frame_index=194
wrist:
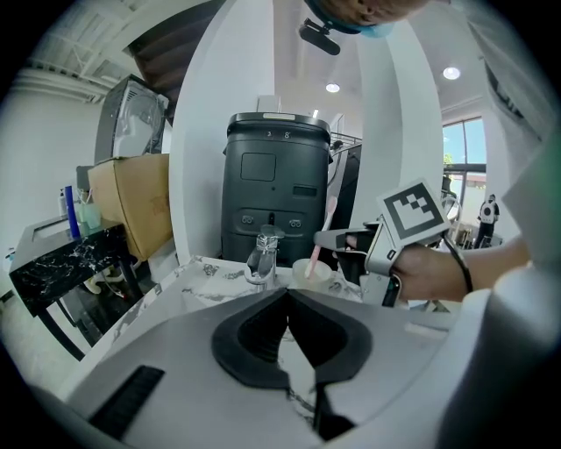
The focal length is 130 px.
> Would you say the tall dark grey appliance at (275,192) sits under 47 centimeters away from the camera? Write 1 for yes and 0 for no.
0
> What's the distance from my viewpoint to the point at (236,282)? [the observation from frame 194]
31.7 centimeters.
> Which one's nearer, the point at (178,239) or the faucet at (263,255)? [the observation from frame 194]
The faucet at (263,255).
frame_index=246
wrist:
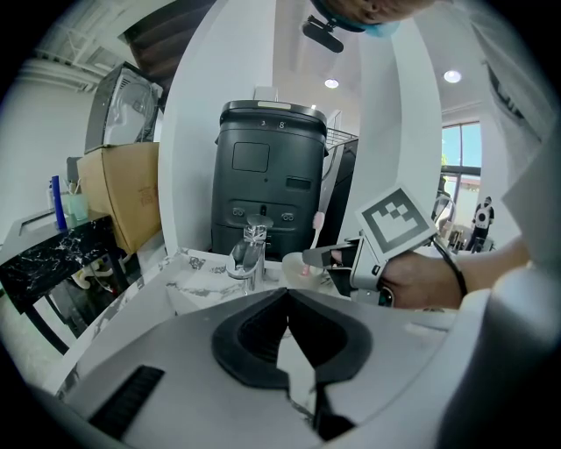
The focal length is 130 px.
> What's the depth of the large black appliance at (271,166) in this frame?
54.3 centimeters.
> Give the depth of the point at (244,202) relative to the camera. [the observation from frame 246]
58.4 centimeters.
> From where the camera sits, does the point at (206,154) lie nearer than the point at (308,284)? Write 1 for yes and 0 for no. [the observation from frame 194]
0
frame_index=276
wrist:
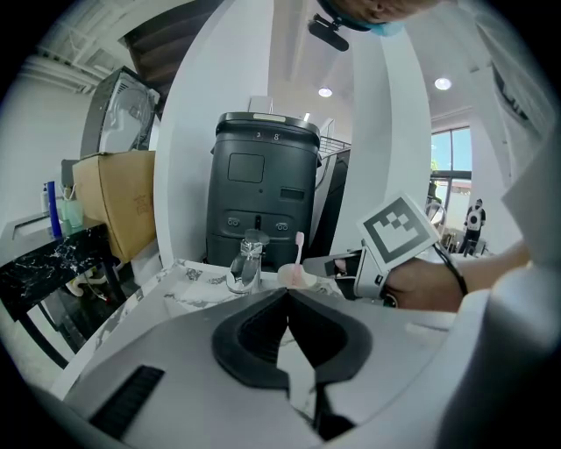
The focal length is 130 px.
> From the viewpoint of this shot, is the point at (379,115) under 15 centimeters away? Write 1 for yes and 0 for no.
0
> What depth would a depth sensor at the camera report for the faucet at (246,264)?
19.5 centimeters.
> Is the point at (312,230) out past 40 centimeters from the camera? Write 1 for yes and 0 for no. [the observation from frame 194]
1
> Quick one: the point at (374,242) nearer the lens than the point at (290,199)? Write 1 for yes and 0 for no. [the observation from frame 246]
1
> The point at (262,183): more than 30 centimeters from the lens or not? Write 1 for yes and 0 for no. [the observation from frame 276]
1
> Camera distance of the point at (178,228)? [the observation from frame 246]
55.5 centimeters.
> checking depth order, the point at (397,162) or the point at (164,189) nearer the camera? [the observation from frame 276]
The point at (397,162).
